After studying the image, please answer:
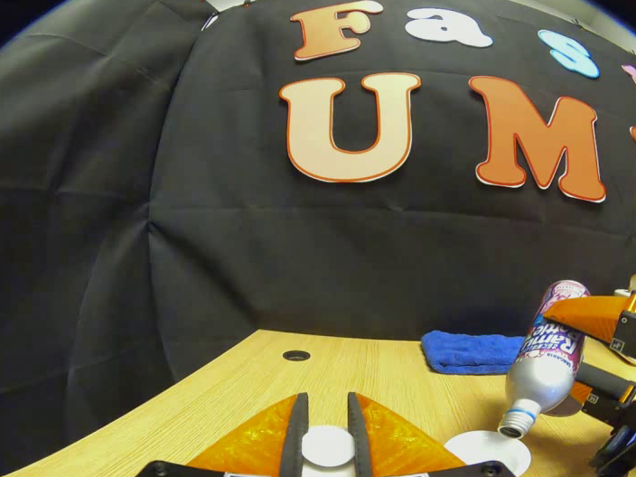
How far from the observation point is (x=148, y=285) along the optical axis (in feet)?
2.02

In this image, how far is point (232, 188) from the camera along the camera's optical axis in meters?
0.68

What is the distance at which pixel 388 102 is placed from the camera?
0.60 meters

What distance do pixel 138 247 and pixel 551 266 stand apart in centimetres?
97.5

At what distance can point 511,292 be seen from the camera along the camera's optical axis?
55.5 centimetres

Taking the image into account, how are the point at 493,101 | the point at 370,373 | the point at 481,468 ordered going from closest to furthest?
the point at 481,468 < the point at 370,373 < the point at 493,101

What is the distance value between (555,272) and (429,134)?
46.8cm

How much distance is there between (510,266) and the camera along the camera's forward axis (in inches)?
21.76

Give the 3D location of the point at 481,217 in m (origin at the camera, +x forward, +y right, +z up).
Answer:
(0.565, 0.356, 0.064)

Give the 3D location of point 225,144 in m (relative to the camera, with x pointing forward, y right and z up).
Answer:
(0.676, -0.232, 0.278)

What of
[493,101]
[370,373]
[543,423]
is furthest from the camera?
[493,101]

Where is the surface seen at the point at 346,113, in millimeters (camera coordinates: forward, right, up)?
(633, 65, 343)

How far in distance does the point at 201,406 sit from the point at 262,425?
28.6 centimetres

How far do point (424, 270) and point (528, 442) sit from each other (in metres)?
0.46

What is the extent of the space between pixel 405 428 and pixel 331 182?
601mm

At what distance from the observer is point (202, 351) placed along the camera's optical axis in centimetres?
65.1

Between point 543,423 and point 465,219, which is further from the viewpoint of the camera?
point 465,219

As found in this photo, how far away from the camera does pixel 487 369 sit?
420 mm

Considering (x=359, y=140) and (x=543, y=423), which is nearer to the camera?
(x=543, y=423)

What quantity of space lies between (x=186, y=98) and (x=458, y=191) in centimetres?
75.1

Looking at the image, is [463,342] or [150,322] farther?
[150,322]

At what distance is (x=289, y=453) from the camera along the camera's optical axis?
75 mm

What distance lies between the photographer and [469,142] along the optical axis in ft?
1.83
